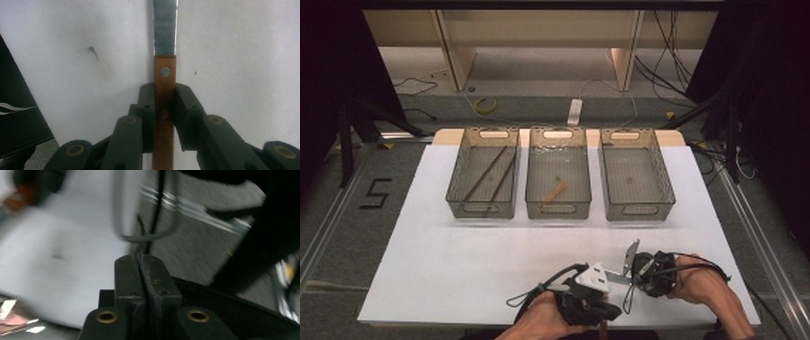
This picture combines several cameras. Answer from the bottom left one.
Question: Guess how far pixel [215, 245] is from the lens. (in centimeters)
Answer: ~123.6 cm.

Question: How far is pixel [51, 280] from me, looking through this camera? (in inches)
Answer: ~6.2 in.

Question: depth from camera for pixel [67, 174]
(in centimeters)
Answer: ~16.0 cm.

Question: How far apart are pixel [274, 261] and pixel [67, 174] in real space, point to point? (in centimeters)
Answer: ~28.9 cm.

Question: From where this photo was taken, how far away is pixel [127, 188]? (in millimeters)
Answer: ~227 mm.

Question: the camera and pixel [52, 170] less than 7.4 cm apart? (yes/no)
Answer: No.

